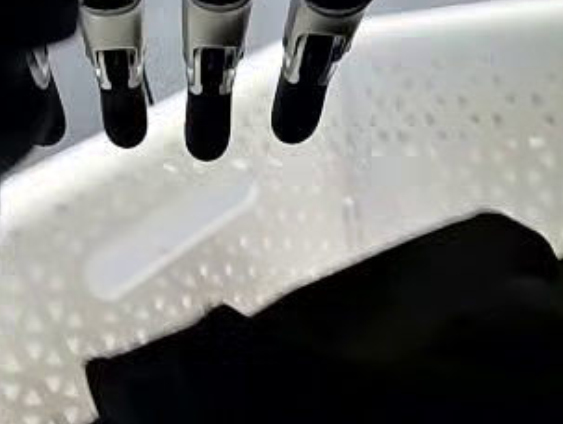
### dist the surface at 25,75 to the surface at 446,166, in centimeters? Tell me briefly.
The distance from the surface at 25,75 to the surface at 446,166 is 31.4 centimeters.

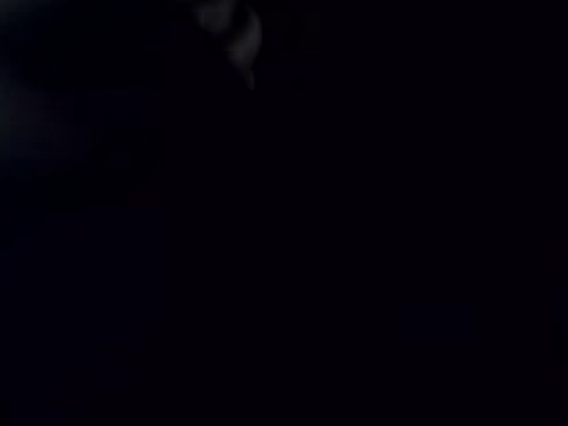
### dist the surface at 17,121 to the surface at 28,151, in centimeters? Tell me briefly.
The distance from the surface at 17,121 to the surface at 28,151 is 0.5 centimeters.

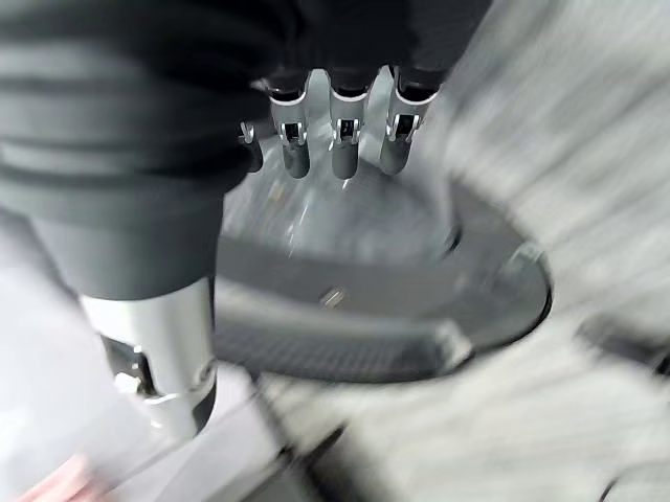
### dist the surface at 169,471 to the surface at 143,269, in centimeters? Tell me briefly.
The distance from the surface at 169,471 to the surface at 143,269 is 130.7 centimeters.

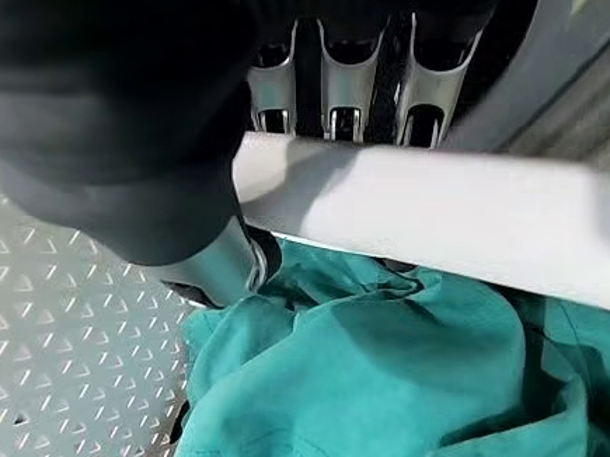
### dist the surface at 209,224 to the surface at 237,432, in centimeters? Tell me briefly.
The distance from the surface at 209,224 to the surface at 237,432 is 9.3 centimeters.

